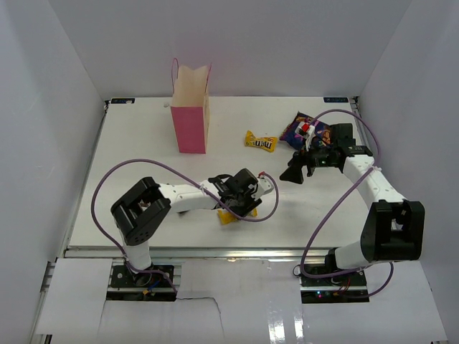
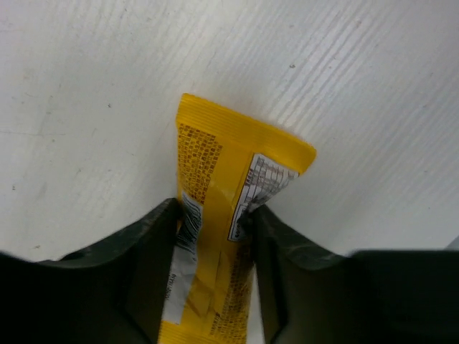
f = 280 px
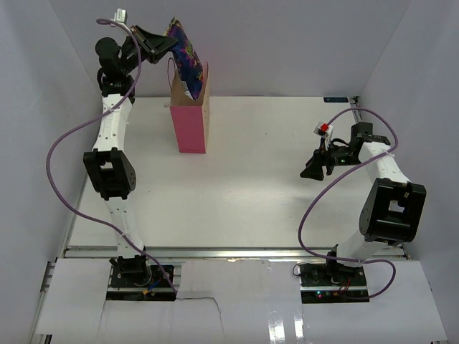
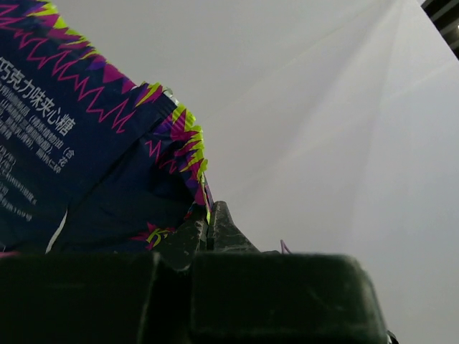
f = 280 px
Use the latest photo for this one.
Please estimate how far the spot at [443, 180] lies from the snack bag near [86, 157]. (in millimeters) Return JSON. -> {"estimate_mm": 928}
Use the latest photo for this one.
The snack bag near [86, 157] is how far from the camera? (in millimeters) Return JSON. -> {"estimate_mm": 148}
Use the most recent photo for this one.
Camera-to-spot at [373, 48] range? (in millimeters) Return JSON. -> {"estimate_mm": 786}
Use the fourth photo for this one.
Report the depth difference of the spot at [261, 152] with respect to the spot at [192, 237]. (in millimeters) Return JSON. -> {"estimate_mm": 805}
